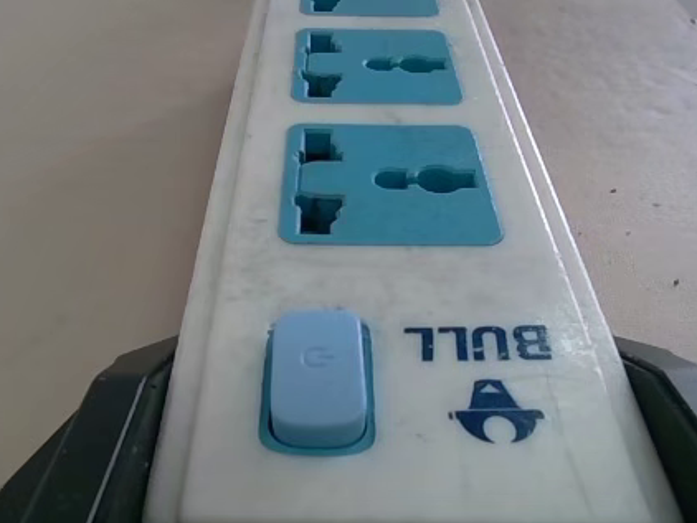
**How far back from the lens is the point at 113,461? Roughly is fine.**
6 cm.

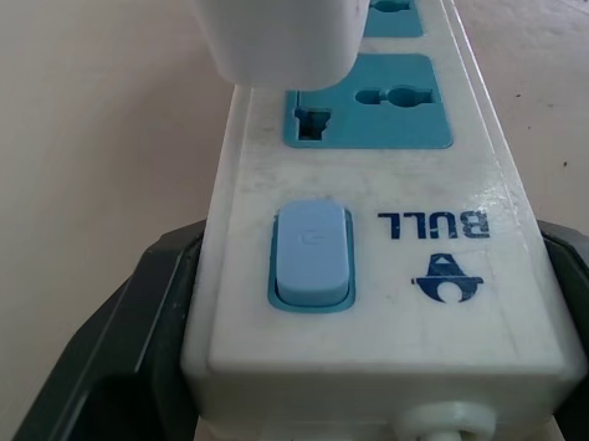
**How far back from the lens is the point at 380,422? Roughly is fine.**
8 cm.

